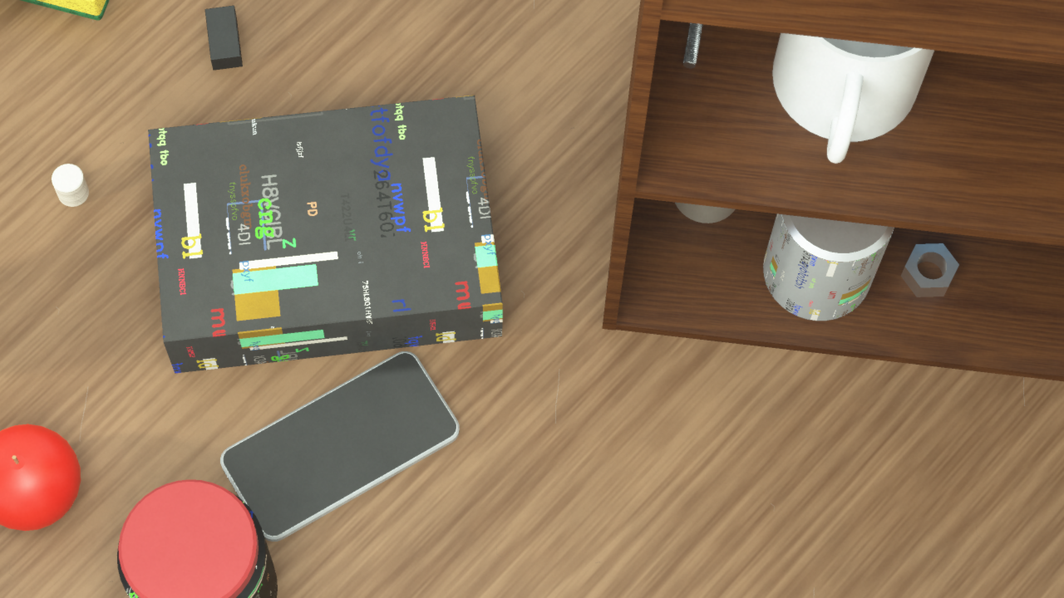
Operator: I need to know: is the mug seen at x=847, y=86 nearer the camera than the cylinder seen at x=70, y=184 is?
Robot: Yep.
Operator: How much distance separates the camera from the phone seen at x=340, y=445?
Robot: Approximately 1.49 meters.
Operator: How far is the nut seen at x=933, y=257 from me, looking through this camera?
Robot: Estimated at 1.54 meters.
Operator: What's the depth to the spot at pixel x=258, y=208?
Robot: It's about 1.50 meters away.
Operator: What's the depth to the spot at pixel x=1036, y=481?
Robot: Approximately 1.50 meters.
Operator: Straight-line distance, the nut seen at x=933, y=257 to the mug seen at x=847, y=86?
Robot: Estimated: 0.31 meters.
